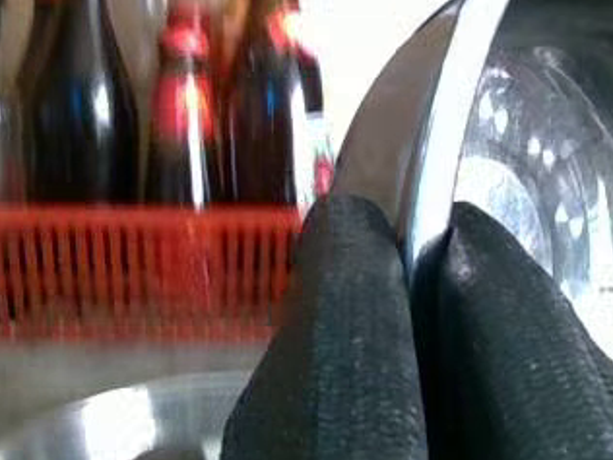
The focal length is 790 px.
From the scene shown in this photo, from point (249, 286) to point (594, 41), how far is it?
0.321 meters

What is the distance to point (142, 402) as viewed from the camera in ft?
1.076

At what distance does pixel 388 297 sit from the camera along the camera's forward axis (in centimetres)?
7.2

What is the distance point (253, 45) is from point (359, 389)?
43.9cm

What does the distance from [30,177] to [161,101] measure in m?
0.093

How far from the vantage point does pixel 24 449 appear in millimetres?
290

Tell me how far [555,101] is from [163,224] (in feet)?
0.972

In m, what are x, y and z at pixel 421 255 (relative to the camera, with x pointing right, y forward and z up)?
(0.012, 0.085, -0.003)

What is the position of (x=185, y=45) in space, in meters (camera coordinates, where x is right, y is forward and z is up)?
(-0.073, 0.473, 0.112)

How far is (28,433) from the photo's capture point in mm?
294

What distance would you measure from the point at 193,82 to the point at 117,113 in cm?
5.3

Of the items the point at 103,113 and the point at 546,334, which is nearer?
the point at 546,334

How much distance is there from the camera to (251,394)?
0.066 metres

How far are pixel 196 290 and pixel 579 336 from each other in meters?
0.410

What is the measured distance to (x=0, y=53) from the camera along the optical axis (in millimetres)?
470

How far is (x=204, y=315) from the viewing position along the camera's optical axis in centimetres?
47.6

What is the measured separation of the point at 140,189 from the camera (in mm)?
508

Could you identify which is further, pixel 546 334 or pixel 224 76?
pixel 224 76

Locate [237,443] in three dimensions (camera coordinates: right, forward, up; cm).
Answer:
(-0.5, 6.3, -1.6)

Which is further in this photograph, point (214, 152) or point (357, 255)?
point (214, 152)

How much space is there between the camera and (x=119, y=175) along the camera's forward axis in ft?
1.624
